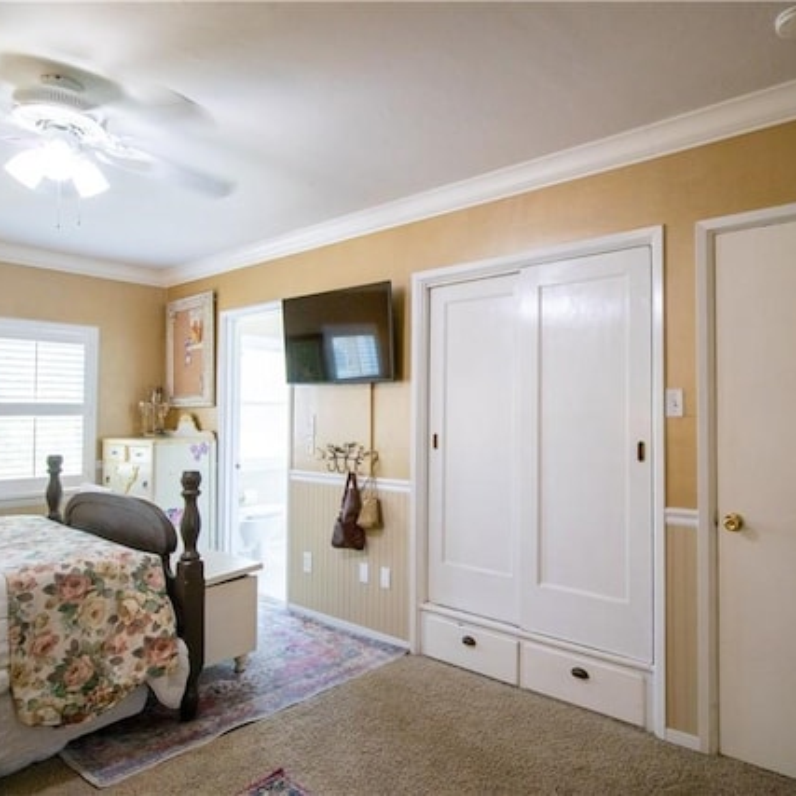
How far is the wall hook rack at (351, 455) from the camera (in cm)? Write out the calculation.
Edge pixels: (318, 458), (379, 456)
Physical size: about 37.8 cm
Size in pixels = sqrt((379 - 318)^2 + (458 - 456)^2) = 61 px
Focal length: about 580 px
Distance = focal length * physical size / size in pixels = 580 * 37.8 / 61 = 359.4 cm
